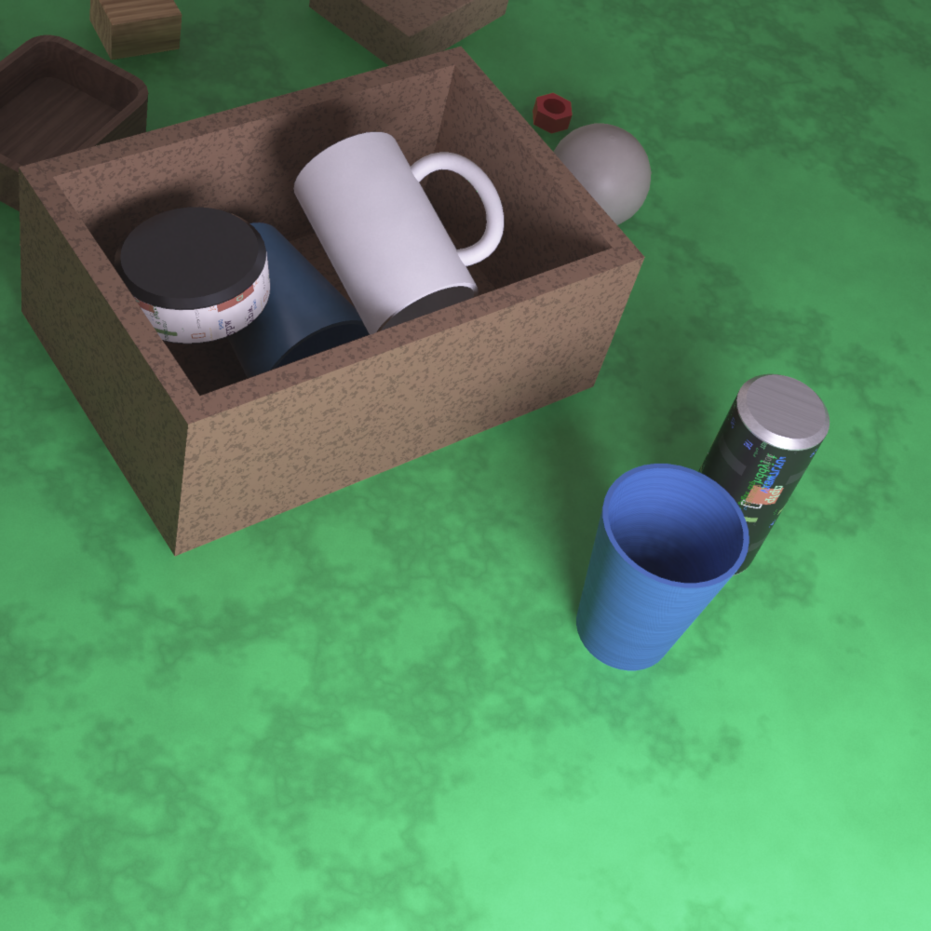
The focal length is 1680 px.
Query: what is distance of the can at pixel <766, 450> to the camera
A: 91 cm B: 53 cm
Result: A
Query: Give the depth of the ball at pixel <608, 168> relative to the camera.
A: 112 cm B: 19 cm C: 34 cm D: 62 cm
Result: A
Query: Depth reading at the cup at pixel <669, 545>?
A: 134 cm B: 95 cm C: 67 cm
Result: B
